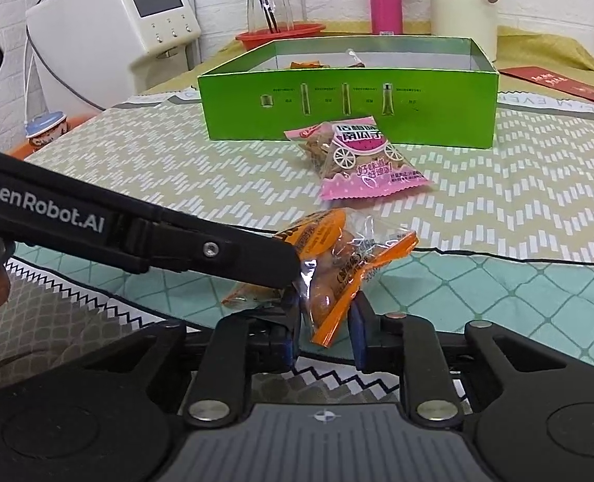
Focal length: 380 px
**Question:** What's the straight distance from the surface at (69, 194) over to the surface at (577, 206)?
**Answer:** 28 centimetres

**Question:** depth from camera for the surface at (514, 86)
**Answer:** 46 centimetres

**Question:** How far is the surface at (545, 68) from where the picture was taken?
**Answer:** 55 centimetres

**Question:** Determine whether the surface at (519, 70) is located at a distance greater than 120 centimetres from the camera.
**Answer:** No

